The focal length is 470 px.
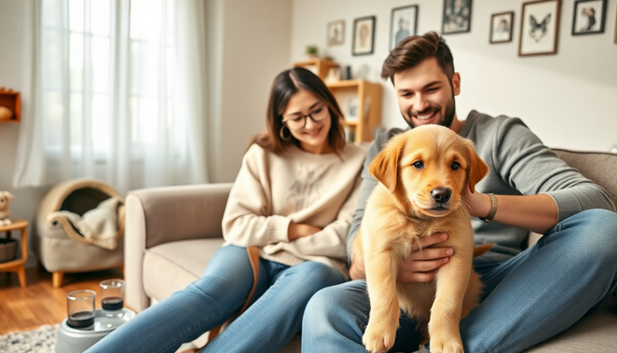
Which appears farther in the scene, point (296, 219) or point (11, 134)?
point (11, 134)

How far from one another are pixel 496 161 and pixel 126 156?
3205 millimetres

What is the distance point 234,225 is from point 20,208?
8.40 feet

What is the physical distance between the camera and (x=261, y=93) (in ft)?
15.9

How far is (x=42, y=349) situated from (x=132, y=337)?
3.41 feet

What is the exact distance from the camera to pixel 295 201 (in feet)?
6.13

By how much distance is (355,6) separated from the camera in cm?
445

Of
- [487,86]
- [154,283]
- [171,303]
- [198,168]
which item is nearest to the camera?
[171,303]

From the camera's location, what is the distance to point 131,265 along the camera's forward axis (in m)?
2.35

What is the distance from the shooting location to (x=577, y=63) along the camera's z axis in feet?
10.3

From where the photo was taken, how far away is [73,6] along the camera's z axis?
3564 mm

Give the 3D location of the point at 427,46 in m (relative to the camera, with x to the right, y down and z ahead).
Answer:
(0.39, -0.42, 1.50)

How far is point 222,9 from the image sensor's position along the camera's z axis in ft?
14.5

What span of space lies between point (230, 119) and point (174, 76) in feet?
2.23

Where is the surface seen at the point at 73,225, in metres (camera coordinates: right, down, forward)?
(-1.51, 0.32, 3.02)

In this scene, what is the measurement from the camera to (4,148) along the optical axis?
3442 mm

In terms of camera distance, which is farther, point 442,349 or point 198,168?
point 198,168

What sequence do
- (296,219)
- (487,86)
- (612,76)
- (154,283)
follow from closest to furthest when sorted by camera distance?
(296,219)
(154,283)
(612,76)
(487,86)

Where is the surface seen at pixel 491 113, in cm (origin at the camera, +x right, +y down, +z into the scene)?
(141, -49, 355)

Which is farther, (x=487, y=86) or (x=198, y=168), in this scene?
(x=198, y=168)

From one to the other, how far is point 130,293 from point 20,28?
7.46 ft

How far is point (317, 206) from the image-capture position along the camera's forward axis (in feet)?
5.89

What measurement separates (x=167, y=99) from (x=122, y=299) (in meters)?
2.51
